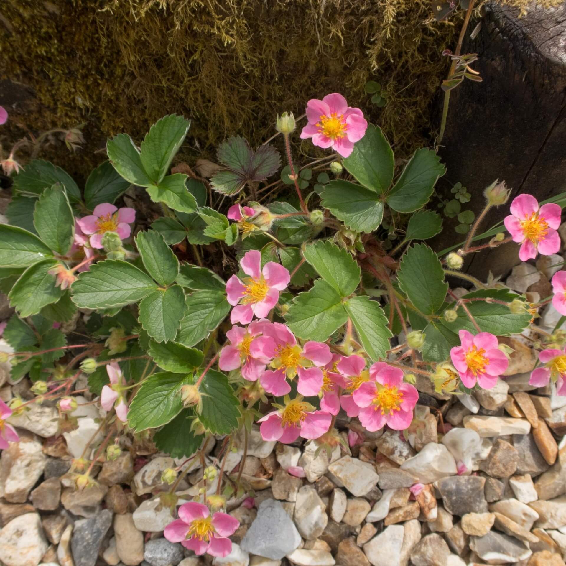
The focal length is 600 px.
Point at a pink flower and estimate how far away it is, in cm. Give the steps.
Position in the image: (290, 361)
Edges: (256, 338), (322, 383)
Apparent size = √((322 - 256)² + (383 - 338)²) = 80 px
Real size ≈ 3.1 cm
Depth = focal length × real size / apparent size = 600 × 3.1 / 80 = 23.2 cm
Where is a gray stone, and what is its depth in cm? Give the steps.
Position in the image: (271, 532)
Edges: (265, 557), (278, 501)
Apparent size = √((278 - 265)² + (557 - 501)²) = 57 px
Real size ≈ 2.8 cm
Depth = focal length × real size / apparent size = 600 × 2.8 / 57 = 29.5 cm
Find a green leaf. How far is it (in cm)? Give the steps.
Position in the image: (111, 285)
Edges: (71, 290), (153, 281)
Apparent size = √((153 - 71)² + (290 - 281)²) = 82 px
Real size ≈ 3.4 cm
Depth = focal length × real size / apparent size = 600 × 3.4 / 82 = 24.9 cm
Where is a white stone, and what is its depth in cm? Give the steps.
Position in the image: (431, 463)
Edges: (401, 468), (454, 460)
Apparent size = √((454 - 401)² + (468 - 460)²) = 54 px
Real size ≈ 2.8 cm
Depth = focal length × real size / apparent size = 600 × 2.8 / 54 = 31.1 cm
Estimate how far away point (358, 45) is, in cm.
25.0
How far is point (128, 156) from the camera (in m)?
0.267
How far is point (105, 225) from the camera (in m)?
0.285
